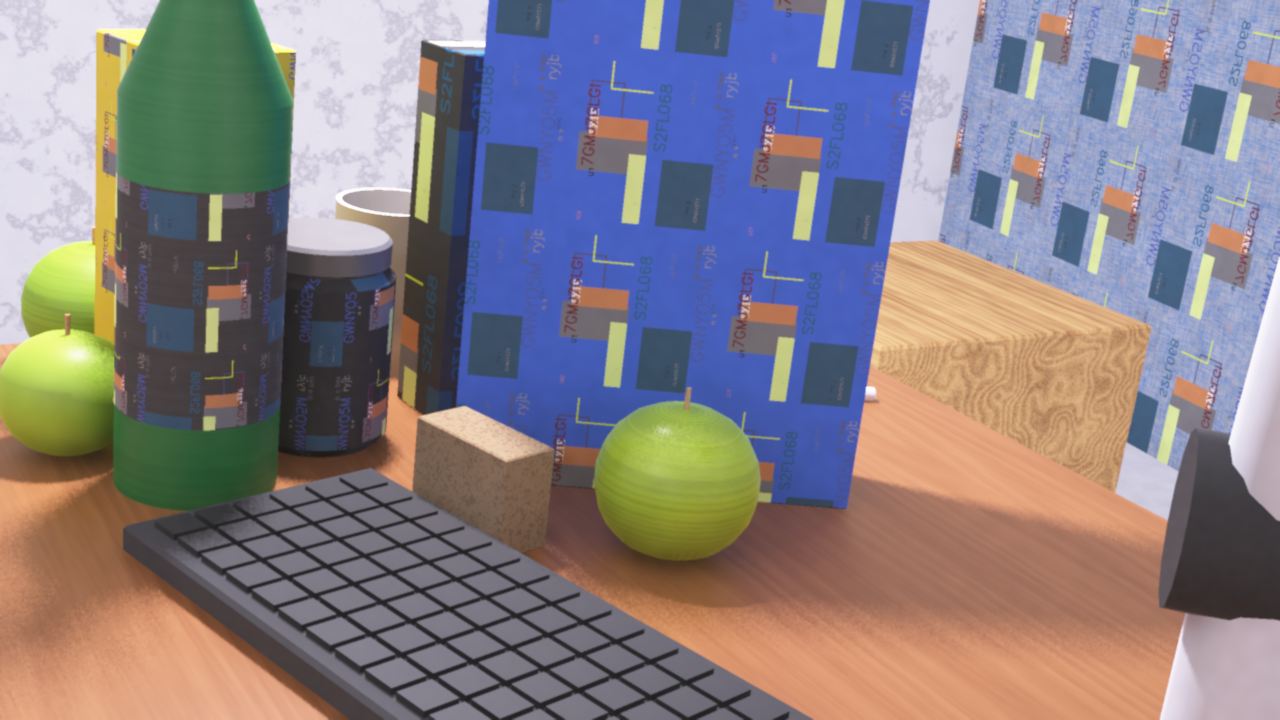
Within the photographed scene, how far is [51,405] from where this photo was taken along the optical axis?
74.9cm

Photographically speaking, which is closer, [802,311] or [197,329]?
[197,329]

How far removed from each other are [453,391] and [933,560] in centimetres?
27.5

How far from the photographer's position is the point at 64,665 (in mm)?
600

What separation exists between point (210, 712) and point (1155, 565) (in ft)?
1.543

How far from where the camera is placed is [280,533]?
2.270 ft

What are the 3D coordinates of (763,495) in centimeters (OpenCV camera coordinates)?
(6.3, 6.9, 82.2)

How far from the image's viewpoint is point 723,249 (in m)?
0.780

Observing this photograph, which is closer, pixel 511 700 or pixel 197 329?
pixel 511 700

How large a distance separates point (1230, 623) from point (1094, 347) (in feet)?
5.422

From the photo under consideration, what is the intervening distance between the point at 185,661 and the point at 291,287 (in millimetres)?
227

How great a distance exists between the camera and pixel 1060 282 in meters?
3.946

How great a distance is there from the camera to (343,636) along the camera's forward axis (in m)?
0.609

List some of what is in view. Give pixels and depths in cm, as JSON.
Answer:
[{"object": "keyboard", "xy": [426, 613], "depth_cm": 63.4}]

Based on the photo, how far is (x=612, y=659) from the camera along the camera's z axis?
24.23 inches

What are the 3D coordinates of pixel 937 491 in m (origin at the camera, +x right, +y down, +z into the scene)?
(0.161, 0.071, 0.866)

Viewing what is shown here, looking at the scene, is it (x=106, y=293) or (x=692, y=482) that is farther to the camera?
(x=106, y=293)

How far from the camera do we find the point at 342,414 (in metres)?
0.807
